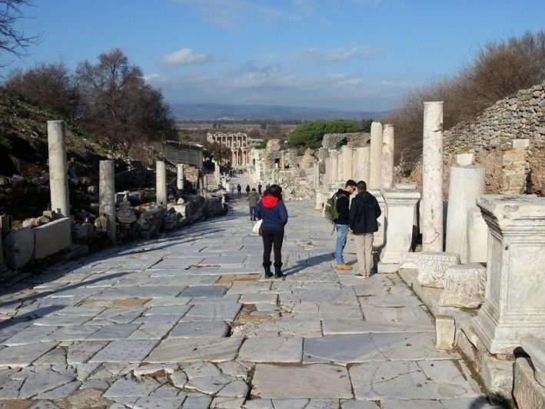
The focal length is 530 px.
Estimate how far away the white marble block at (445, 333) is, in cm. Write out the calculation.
Edge pixels: (445, 315), (445, 350)
Actual size: about 32.7 cm
Apparent size = 350 - 315 = 35 px
Depth = focal length * actual size / apparent size = 530 * 32.7 / 35 = 495.2 cm
